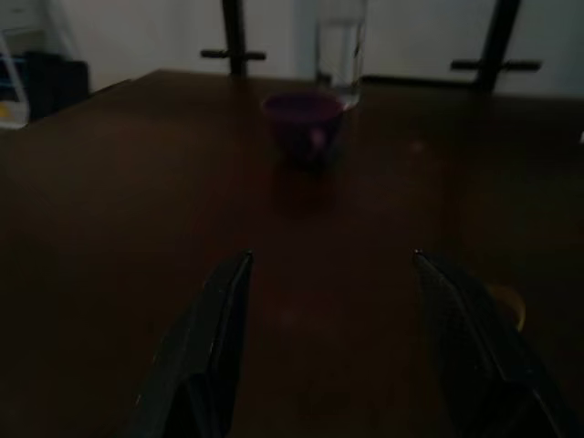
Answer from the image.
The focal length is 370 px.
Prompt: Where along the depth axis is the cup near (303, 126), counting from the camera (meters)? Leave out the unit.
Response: 0.383

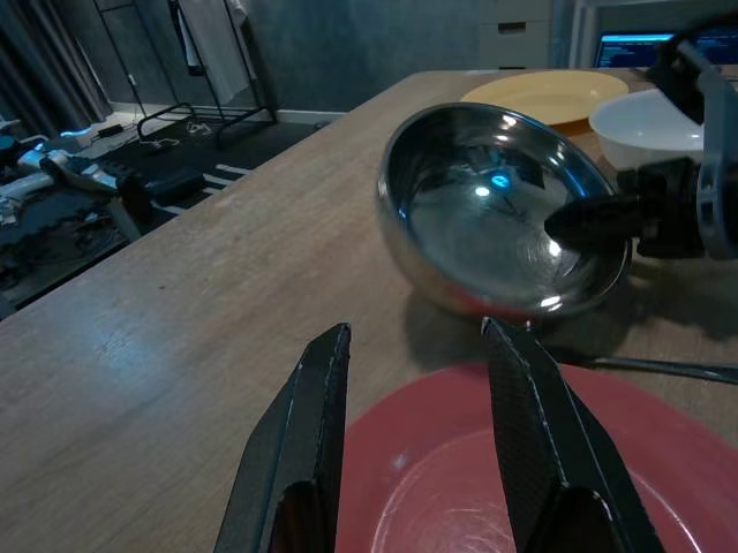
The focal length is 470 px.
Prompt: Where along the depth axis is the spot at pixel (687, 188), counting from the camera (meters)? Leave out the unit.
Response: 0.251

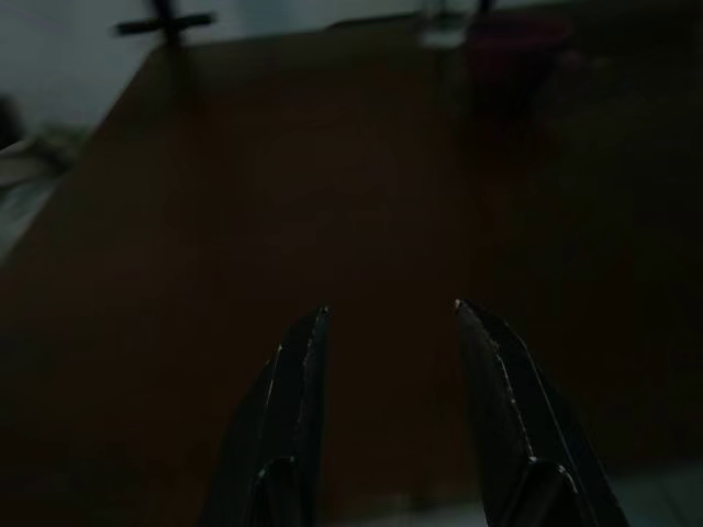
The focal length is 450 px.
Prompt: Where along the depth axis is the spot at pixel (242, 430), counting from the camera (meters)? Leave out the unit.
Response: 0.074

